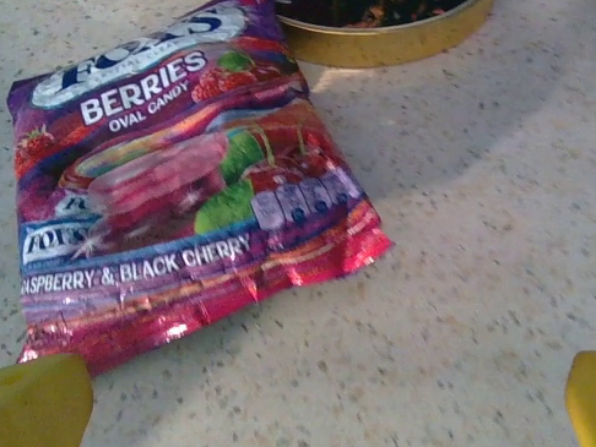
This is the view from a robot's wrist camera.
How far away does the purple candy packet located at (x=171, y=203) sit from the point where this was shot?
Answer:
152 mm
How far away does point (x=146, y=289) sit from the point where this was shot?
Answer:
145 mm
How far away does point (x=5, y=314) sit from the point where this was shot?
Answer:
180 mm
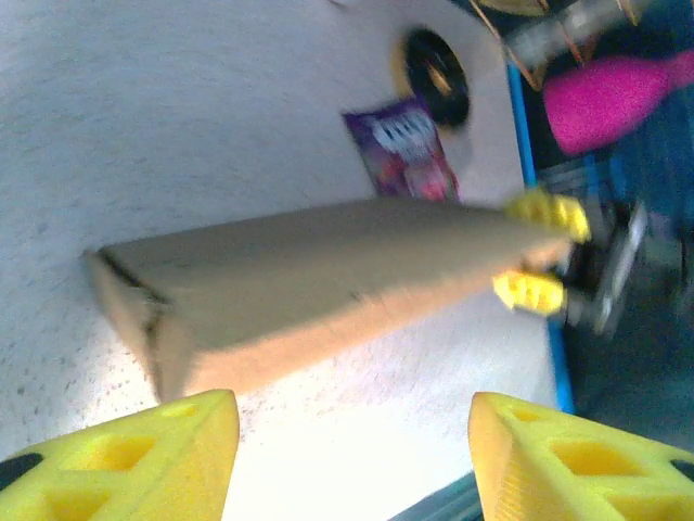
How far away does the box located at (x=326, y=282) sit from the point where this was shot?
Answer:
200 mm
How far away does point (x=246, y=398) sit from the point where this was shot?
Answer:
357 mm
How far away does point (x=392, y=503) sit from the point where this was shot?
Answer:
444 mm
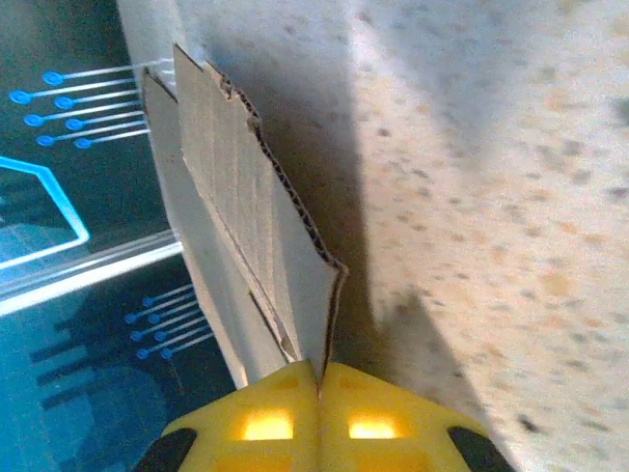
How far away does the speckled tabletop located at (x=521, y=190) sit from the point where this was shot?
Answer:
61 mm
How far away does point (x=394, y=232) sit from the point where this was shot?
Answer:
96 mm
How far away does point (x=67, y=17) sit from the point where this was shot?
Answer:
399 mm
